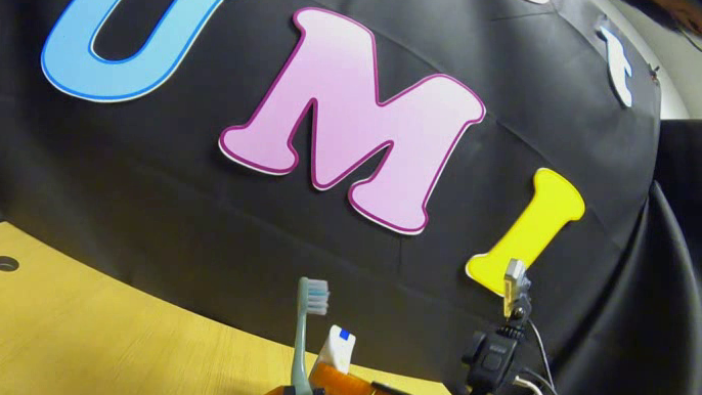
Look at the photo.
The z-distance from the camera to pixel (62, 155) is 40 centimeters.
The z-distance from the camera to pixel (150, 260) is 49 centimeters.
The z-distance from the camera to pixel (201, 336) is 48 centimeters.
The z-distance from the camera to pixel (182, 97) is 42 centimeters.
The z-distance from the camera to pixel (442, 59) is 50 centimeters.
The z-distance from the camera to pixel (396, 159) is 52 centimeters.
